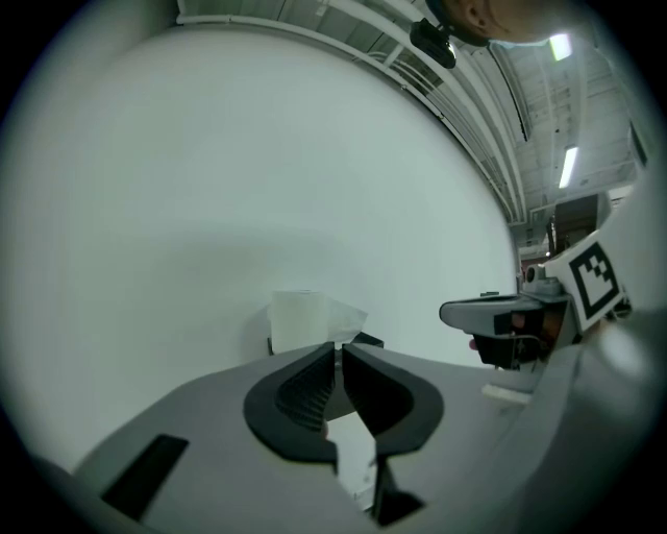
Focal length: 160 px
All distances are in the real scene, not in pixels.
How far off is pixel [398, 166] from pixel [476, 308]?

I'd say 58.9 cm.

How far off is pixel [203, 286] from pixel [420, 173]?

I'd say 83.8 cm.

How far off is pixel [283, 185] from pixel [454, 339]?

I'd say 83.8 cm.

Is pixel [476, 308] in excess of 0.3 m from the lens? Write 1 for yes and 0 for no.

0

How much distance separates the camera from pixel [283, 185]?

Close to 30.2 cm.

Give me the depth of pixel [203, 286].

That's 21.5 cm.

